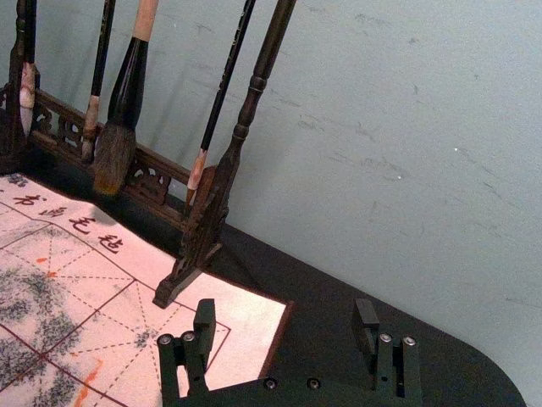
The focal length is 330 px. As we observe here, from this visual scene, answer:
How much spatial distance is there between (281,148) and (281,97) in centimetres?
5.9

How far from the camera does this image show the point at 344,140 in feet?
1.239

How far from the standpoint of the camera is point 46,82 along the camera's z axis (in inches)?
18.62

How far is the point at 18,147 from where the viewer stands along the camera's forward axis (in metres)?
0.365

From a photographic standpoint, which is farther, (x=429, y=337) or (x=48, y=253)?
(x=429, y=337)

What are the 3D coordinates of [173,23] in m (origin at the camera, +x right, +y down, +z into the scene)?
(-0.113, -0.213, 0.391)

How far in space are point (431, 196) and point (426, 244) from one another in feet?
0.193

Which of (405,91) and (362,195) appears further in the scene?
(362,195)

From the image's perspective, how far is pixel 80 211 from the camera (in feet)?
1.149

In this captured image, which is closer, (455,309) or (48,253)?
(48,253)

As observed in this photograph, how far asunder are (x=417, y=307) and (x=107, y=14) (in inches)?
17.65

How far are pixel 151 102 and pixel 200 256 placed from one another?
0.231 m

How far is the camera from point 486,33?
31.4 centimetres

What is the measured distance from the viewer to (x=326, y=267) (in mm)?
429

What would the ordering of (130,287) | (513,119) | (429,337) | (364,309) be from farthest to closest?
(429,337)
(513,119)
(130,287)
(364,309)

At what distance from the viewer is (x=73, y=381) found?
217 mm

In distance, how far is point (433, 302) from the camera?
0.406 metres

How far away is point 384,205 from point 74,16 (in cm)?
45.8

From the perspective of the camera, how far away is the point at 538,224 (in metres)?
0.350

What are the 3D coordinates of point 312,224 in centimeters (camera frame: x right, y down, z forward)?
(5.4, 2.6, 41.8)

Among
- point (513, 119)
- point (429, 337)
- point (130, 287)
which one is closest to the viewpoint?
point (130, 287)

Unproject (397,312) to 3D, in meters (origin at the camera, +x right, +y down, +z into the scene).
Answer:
(0.158, 0.134, 0.408)

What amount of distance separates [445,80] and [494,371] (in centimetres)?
32.9
